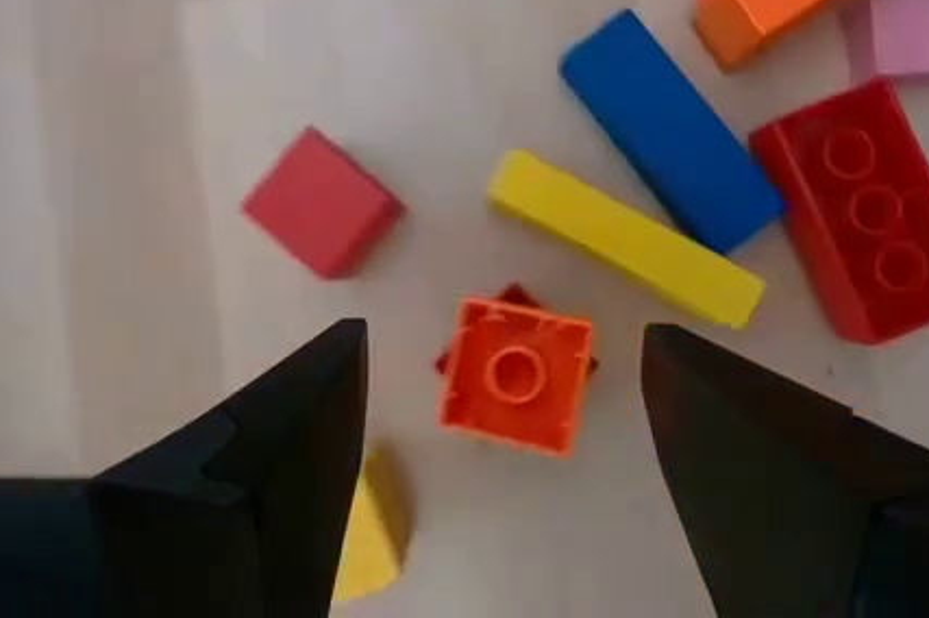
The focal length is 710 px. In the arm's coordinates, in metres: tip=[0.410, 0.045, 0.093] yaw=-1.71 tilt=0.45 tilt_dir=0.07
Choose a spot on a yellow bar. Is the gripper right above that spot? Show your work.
Yellow bar: pixel (623, 238)
Where the gripper would land: (493, 334)
Offset right in the image ≈ 0.034 m
Offset up in the image ≈ 0.025 m
Image right, in the arm's axes = (cos(yaw), sin(yaw)) = (cos(-1.71), sin(-1.71)) = (-0.139, -0.990)
Image up, in the arm's axes = (-sin(yaw), cos(yaw)) = (0.990, -0.139)
Move = offset right · image right + offset up · image up = 0.034 · (-0.139, -0.990) + 0.025 · (0.990, -0.139) = (0.020, -0.037) m
Target = tip + move = (0.410, 0.045) + (0.020, -0.037) = (0.430, 0.008) m
Distance to move = √(0.020² + (-0.037)²) = 0.042 m
Lined up (within 0.02 m)? 0.042 ≥ 0.02, so no
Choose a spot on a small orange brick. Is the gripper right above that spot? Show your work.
Small orange brick: pixel (516, 375)
Where the gripper would land: (493, 334)
Offset right in the image ≈ 0.005 m
Offset up in the image ≈ -0.009 m
Image right, in the arm's axes = (cos(yaw), sin(yaw)) = (cos(-1.71), sin(-1.71)) = (-0.139, -0.990)
Image up, in the arm's axes = (-sin(yaw), cos(yaw)) = (0.990, -0.139)
Move = offset right · image right + offset up · image up = 0.005 · (-0.139, -0.990) + (-0.009) · (0.990, -0.139) = (-0.010, -0.004) m
Target = tip + move = (0.410, 0.045) + (-0.010, -0.004) = (0.400, 0.041) m
Distance to move = √((-0.010)² + (-0.004)²) = 0.011 m
Lined up (within 0.02 m)? 0.011 < 0.02, so yes
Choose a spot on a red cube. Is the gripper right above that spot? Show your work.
Red cube: pixel (320, 199)
Where the gripper would land: (493, 334)
Offset right in the image ≈ -0.045 m
Offset up in the image ≈ 0.035 m
Image right, in the arm's axes = (cos(yaw), sin(yaw)) = (cos(-1.71), sin(-1.71)) = (-0.139, -0.990)
Image up, in the arm's axes = (-sin(yaw), cos(yaw)) = (0.990, -0.139)
Move = offset right · image right + offset up · image up = -0.045 · (-0.139, -0.990) + 0.035 · (0.990, -0.139) = (0.041, 0.040) m
Target = tip + move = (0.410, 0.045) + (0.041, 0.040) = (0.451, 0.085) m
Distance to move = √(0.041² + 0.040²) = 0.057 m
Lined up (within 0.02 m)? 0.057 ≥ 0.02, so no
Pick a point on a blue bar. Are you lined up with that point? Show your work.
Blue bar: pixel (666, 127)
Where the gripper would land: (493, 334)
Offset right in the image ≈ 0.049 m
Offset up in the image ≈ 0.056 m
Image right, in the arm's axes = (cos(yaw), sin(yaw)) = (cos(-1.71), sin(-1.71)) = (-0.139, -0.990)
Image up, in the arm's axes = (-sin(yaw), cos(yaw)) = (0.990, -0.139)
Move = offset right · image right + offset up · image up = 0.049 · (-0.139, -0.990) + 0.056 · (0.990, -0.139) = (0.049, -0.056) m
Target = tip + move = (0.410, 0.045) + (0.049, -0.056) = (0.459, -0.011) m
Distance to move = √(0.049² + (-0.056)²) = 0.074 m
Lined up (within 0.02 m)? 0.074 ≥ 0.02, so no
